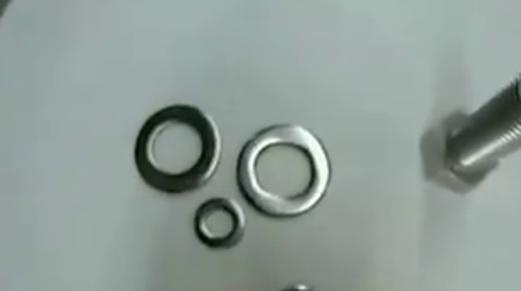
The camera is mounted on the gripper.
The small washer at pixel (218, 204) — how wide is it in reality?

About 19 mm

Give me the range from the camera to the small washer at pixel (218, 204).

About 130 mm

